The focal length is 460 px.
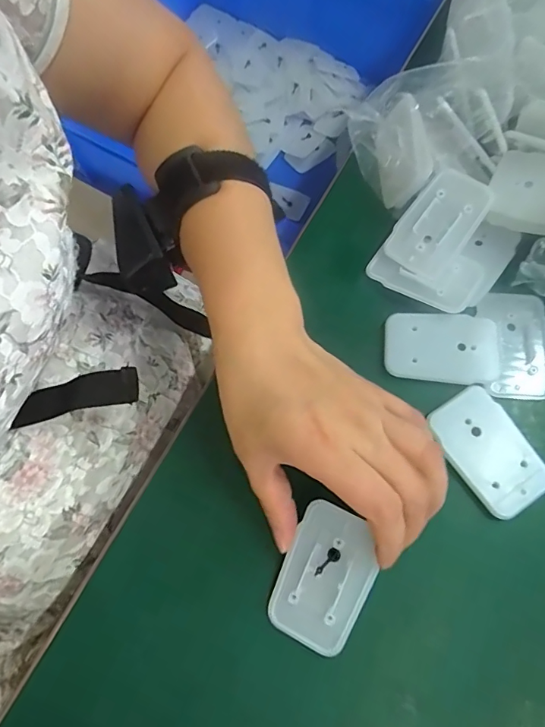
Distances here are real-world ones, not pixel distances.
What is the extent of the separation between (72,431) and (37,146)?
17.1cm

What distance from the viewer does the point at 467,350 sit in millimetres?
275

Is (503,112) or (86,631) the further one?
(86,631)

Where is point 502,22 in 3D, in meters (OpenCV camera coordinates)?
(0.135, -0.201, 0.253)

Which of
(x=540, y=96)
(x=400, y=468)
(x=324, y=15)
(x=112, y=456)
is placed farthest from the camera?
(x=324, y=15)

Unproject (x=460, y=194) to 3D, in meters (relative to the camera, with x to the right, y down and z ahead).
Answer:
(0.119, -0.107, 0.280)

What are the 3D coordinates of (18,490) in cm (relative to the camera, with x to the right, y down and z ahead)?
(-14.7, 7.3, 28.5)

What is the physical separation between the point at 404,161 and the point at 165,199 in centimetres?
15.5

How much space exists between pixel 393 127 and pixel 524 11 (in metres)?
0.095

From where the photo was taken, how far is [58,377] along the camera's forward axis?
11.75 inches

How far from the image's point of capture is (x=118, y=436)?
324 millimetres

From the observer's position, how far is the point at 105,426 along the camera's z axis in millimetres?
317

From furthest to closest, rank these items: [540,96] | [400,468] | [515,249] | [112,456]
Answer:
1. [112,456]
2. [515,249]
3. [540,96]
4. [400,468]

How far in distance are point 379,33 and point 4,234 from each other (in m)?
0.576

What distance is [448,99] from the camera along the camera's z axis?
274 mm

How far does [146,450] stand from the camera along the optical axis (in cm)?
34.4

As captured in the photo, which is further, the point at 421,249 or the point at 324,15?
the point at 324,15

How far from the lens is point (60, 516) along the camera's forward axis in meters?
0.301

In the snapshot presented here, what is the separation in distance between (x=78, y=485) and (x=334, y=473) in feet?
0.587

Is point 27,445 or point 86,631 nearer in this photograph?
point 27,445

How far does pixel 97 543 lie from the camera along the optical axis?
1.094 feet

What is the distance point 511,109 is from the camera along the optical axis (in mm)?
251

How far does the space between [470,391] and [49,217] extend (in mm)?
238
